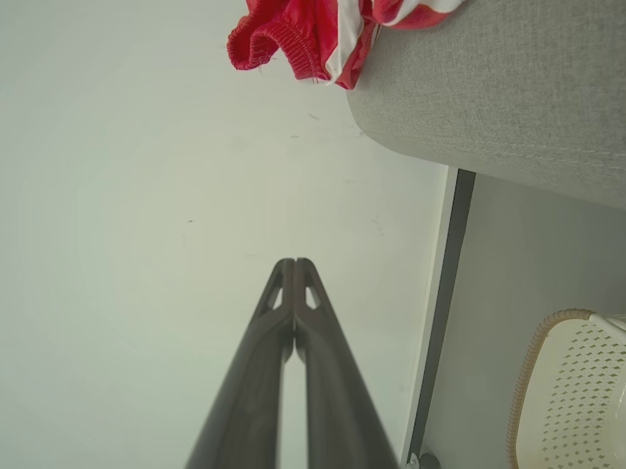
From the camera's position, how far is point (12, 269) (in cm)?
58.6

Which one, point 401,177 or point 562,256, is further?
point 401,177

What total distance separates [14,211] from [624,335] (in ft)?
2.938

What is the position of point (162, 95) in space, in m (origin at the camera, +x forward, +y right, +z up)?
(0.536, -0.251, 0.233)

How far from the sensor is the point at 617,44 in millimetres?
110

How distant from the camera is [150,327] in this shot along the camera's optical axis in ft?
2.245

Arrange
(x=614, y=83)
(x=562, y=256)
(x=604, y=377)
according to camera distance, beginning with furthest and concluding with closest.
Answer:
(x=562, y=256) > (x=604, y=377) > (x=614, y=83)

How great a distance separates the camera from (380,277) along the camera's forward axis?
72.2cm

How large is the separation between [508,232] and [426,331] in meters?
0.325

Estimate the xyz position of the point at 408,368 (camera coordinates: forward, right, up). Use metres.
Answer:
(0.834, 0.262, -0.365)

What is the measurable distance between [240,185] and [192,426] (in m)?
0.663

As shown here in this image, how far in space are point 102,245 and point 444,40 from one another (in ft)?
2.144

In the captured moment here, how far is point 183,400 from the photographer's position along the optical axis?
30.25 inches

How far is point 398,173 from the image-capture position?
638 mm

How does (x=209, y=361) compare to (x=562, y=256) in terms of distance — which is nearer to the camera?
(x=562, y=256)

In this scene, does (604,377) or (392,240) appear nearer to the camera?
(604,377)

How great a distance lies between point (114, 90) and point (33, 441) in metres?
0.912

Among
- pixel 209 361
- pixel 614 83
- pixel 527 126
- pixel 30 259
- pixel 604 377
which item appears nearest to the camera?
pixel 614 83

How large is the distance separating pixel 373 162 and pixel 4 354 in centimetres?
90.1

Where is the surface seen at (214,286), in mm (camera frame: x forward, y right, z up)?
(679, -214, -114)

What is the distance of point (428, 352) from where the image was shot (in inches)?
32.19

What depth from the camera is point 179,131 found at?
0.560 m

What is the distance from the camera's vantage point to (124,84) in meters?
0.521
